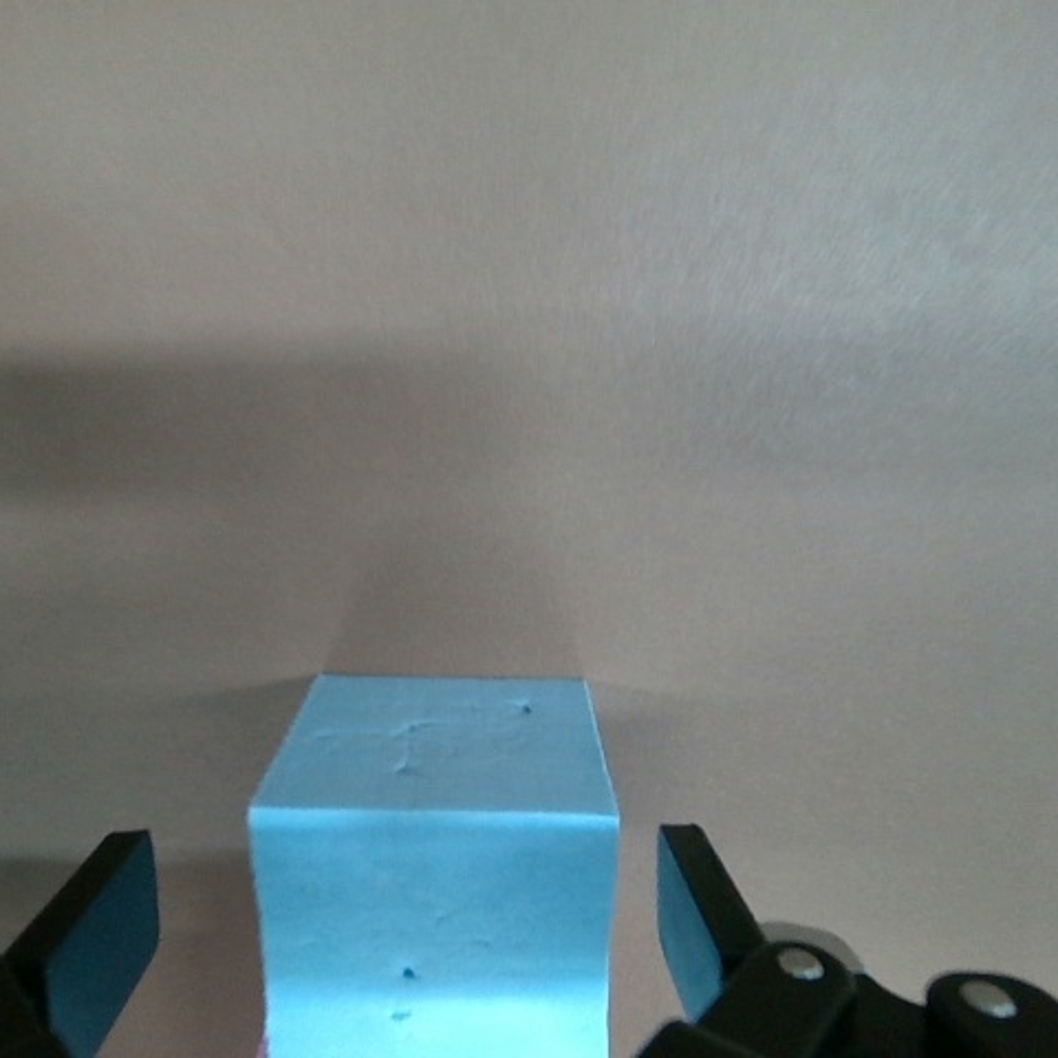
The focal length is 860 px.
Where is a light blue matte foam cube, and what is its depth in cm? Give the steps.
Position in the image: (437, 821)
Endpoints: (254, 867), (616, 867)
Span in pixels = 616 − 254 = 362 px
Physical span ≈ 5.9 cm
Depth = focal length × physical span / span in pixels = 860 × 5.9 / 362 = 14.0 cm
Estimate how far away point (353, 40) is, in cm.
16.8
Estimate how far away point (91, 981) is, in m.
0.122
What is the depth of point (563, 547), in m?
0.187
